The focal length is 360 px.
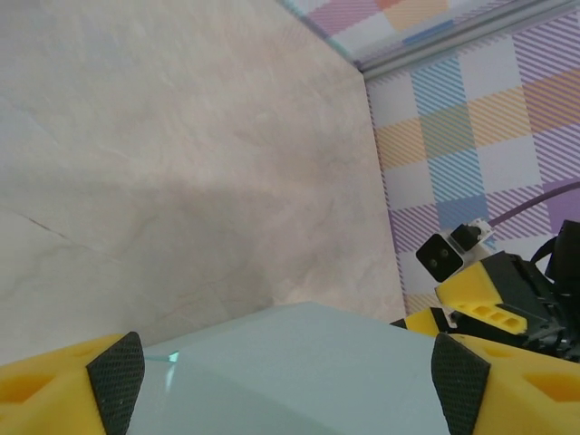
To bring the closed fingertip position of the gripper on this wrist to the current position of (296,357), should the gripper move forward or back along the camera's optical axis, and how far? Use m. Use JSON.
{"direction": "forward", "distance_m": 0.090}

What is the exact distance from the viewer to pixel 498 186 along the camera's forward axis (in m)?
0.642

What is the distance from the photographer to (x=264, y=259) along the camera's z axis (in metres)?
0.321

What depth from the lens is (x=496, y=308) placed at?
0.248m

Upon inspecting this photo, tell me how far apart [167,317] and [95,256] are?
0.198ft

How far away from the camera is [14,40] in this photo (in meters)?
0.177

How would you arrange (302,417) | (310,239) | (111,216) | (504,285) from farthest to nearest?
(310,239), (504,285), (111,216), (302,417)

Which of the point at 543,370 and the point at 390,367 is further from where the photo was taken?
the point at 390,367

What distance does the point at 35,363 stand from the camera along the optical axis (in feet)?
0.239

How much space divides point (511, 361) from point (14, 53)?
0.237m

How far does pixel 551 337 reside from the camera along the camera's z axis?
293 millimetres

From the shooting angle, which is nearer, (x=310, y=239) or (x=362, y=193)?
(x=310, y=239)

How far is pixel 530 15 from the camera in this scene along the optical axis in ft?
1.919

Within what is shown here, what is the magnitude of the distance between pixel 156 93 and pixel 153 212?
85mm

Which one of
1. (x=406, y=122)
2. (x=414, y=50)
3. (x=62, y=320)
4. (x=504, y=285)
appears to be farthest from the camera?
(x=406, y=122)

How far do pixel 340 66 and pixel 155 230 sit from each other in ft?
1.558

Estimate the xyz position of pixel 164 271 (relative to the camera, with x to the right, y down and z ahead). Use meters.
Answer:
(-0.078, 0.034, 0.229)

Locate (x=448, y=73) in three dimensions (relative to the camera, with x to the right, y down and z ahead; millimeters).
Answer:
(313, -278, 676)

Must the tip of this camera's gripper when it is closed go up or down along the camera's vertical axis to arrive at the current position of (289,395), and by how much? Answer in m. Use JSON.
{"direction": "down", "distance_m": 0.038}

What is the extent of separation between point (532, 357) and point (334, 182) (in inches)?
16.42

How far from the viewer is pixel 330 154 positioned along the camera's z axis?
1.602ft

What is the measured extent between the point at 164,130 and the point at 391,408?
0.216 metres

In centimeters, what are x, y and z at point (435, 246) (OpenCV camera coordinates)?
(15.2, 2.9, 35.9)

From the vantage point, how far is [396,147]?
73.4cm

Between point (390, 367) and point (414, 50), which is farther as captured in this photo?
point (414, 50)

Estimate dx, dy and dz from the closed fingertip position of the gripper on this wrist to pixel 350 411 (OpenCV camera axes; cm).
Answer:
(2.5, 4.1, 4.6)

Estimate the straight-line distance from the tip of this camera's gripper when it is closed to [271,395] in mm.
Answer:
65
